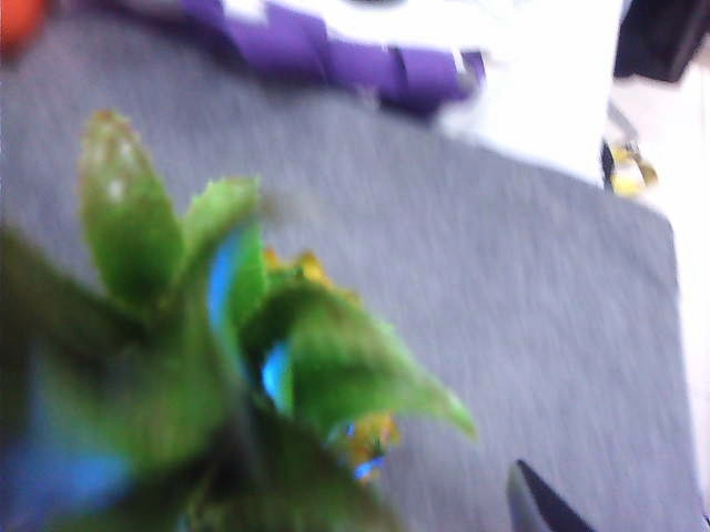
Tell me the distance between the camera and the spot at pixel 399,112. (Unit: inches) Number only.
Answer:
12.6
does the spot at pixel 145,310 exceed 3.2 inches in distance from the camera
Answer:
yes
In this picture, how far from the camera is the spot at pixel 84,18, in inches? Number only.
Answer:
11.4
From the spot at pixel 489,239, how far is the spot at pixel 145,310, in inches? Number only.
Answer:
8.6
Let me know the depth of the spot at pixel 350,98. (Unit: inches) Number only.
Answer:
12.3
Estimate depth: the spot at pixel 378,136. (Unit: inches) Number only.
Answer:
12.2
Tell me how far into the scene the spot at pixel 677,362 sits, measured from the camera. (Unit: inches) Number only.
Answer:
11.4
Where along the depth axis is the spot at pixel 489,239, counting from the camera, in inches? Number only.
Answer:
11.8
